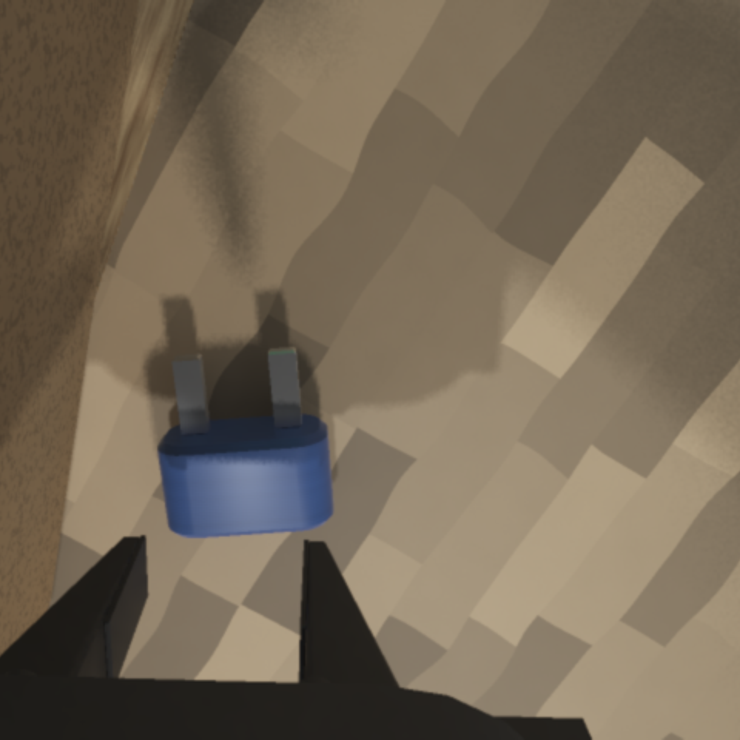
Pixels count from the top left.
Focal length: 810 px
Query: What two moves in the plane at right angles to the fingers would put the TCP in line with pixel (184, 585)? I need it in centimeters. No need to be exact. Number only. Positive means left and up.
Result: (+2, -4)
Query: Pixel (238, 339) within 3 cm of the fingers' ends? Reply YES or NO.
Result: NO
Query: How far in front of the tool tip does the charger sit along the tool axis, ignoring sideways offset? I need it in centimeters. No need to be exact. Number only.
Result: 3
